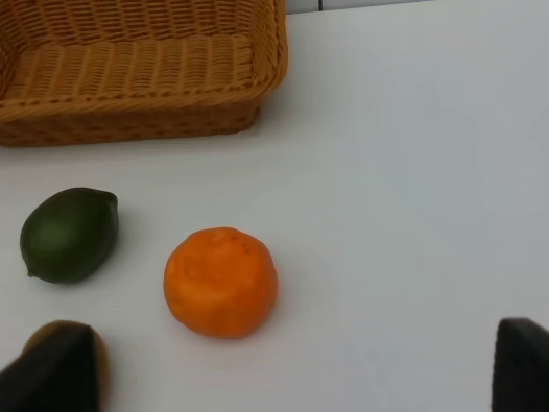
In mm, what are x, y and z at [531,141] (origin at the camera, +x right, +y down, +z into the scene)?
(214, -54, 532)

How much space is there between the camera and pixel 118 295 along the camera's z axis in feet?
1.490

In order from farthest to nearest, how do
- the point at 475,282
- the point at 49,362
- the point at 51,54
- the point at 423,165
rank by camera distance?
1. the point at 51,54
2. the point at 423,165
3. the point at 475,282
4. the point at 49,362

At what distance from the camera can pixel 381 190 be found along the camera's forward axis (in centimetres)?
50.5

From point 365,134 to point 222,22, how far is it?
0.730 ft

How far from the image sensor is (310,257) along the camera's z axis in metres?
0.465

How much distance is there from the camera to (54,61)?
66.1 centimetres

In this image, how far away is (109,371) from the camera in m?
0.414

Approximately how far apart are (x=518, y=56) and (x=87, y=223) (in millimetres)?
430

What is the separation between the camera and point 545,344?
0.104 metres

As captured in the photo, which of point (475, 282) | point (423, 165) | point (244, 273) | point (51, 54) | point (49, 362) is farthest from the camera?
point (51, 54)

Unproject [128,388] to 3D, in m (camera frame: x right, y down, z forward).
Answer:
(-0.092, 0.115, 0.407)

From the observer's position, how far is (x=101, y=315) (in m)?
0.444

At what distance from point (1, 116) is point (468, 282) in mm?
373

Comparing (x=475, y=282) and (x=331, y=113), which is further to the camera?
(x=331, y=113)

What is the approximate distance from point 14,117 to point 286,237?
233 mm

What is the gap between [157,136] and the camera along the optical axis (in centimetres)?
55.5

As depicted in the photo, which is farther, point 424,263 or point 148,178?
point 148,178

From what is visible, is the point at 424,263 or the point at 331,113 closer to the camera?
the point at 424,263

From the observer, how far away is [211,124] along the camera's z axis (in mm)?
542

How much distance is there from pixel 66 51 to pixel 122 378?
39.5 cm

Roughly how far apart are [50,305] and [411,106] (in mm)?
344

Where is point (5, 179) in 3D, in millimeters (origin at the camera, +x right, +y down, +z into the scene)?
(-226, -22, 542)
